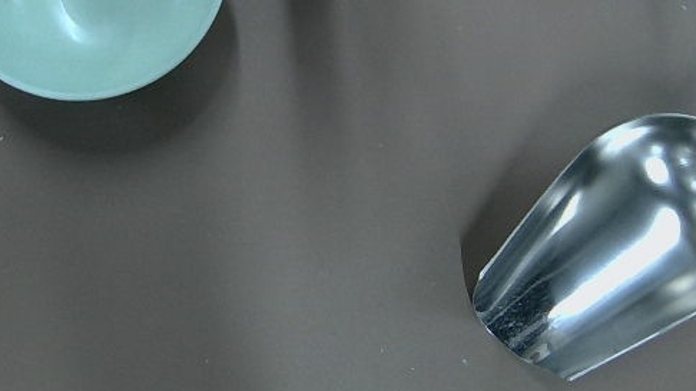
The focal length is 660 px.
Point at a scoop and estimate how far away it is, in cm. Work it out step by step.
Location: (629, 247)
Opposite edges: (580, 154), (672, 327)
Apparent size = sqrt((672 - 580)^2 + (327 - 154)^2) = 196 px
Real size: about 9.8 cm
Depth = focal length * real size / apparent size = 660 * 9.8 / 196 = 33.0 cm
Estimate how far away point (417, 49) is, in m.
0.36
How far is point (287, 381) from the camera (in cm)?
34.3
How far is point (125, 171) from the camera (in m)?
0.35
